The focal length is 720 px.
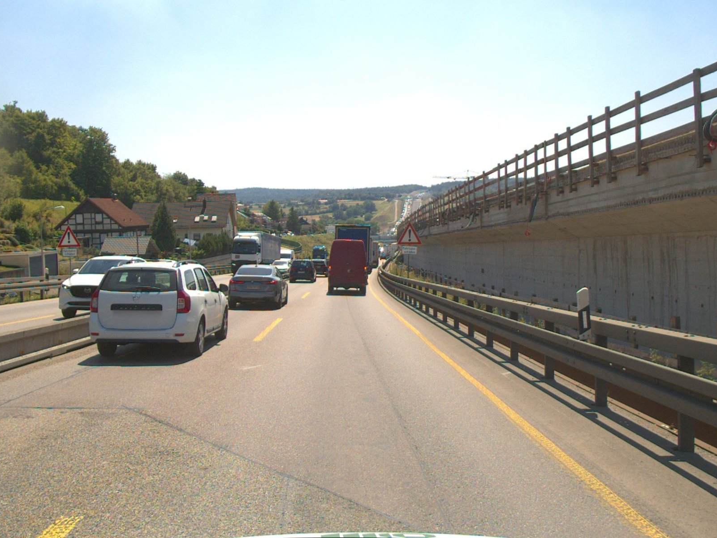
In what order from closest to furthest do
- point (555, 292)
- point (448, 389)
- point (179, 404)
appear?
point (179, 404) → point (448, 389) → point (555, 292)

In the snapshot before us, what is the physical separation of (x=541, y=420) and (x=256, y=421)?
2808 mm

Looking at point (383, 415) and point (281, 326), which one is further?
point (281, 326)

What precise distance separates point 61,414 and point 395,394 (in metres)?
3.69

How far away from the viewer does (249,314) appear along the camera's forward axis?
21.1 meters

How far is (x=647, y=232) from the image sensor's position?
59.0 feet

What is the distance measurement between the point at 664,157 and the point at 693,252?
8.04 feet

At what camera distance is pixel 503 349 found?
45.6 feet

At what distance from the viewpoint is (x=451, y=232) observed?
41631mm

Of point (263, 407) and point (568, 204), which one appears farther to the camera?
point (568, 204)

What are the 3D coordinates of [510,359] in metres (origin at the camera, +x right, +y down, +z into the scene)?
(2.53, 1.44, 12.18)

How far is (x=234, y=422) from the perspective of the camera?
695 centimetres

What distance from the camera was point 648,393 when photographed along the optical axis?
6356 millimetres

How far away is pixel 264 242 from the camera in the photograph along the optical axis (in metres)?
71.4

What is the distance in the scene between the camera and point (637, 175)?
1615 cm

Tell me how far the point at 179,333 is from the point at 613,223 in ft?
40.9

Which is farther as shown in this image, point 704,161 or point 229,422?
point 704,161

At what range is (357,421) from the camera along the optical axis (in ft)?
23.2

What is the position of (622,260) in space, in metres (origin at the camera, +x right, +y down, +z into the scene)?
(7.08, -0.23, 19.61)

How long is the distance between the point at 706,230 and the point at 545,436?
10500mm

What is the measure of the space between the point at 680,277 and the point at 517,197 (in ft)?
31.2

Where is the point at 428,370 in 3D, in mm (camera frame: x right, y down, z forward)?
(1021, 1429, 10677)

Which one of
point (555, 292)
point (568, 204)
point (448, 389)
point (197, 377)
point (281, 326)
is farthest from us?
point (555, 292)
